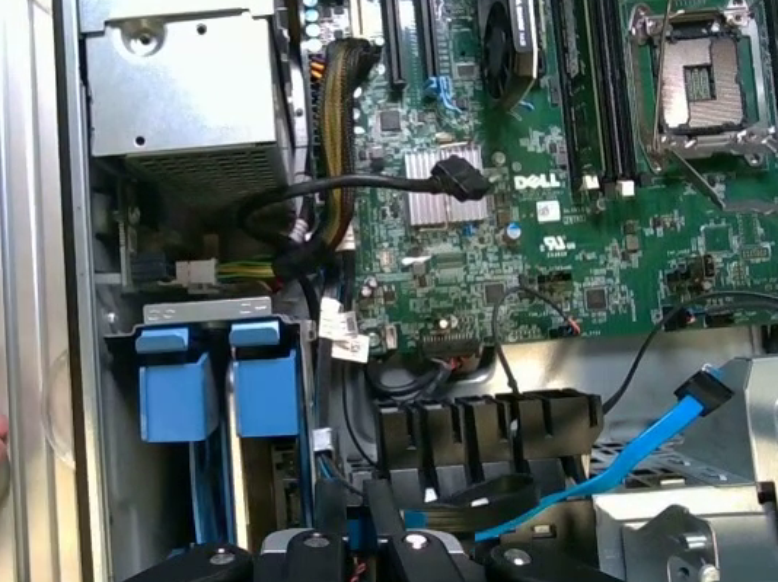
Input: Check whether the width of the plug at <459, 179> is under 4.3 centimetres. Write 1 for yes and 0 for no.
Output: 1
